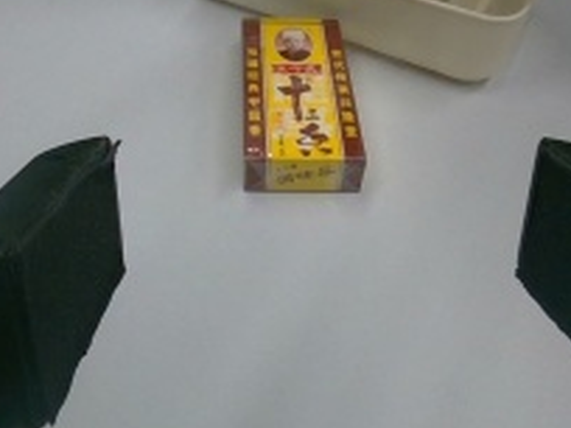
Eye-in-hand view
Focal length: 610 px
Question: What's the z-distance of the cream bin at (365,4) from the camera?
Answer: 35.3cm.

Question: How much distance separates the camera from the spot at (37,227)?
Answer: 7.8cm.

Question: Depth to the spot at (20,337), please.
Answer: 7.5cm.

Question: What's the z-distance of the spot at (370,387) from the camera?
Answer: 24.0cm.

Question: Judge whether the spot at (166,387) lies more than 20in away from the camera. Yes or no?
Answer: No.

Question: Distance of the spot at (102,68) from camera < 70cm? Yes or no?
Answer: Yes.

